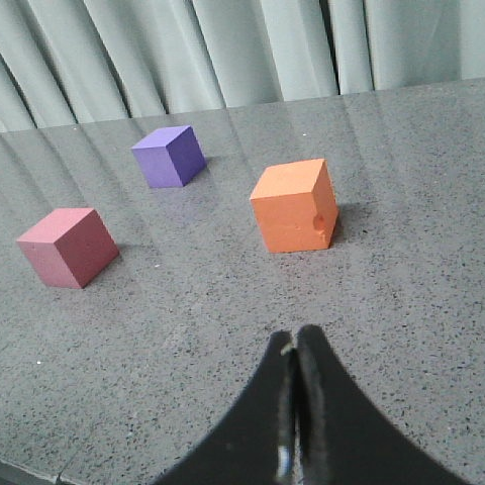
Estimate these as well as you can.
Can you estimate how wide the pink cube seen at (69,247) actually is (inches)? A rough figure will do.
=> I'd say 3 in.
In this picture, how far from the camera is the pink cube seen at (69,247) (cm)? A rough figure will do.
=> The depth is 48 cm.
